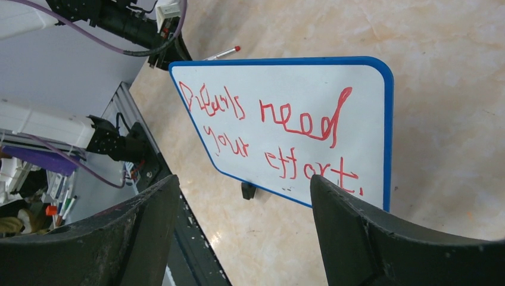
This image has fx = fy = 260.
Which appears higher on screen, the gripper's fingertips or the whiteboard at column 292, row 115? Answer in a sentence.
In the picture, the whiteboard at column 292, row 115 appears higher than the gripper's fingertips.

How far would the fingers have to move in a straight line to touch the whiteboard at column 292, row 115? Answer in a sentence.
From the fingertips, the distance to the whiteboard at column 292, row 115 comes to 14.3 cm.

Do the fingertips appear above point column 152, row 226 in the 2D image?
Yes.

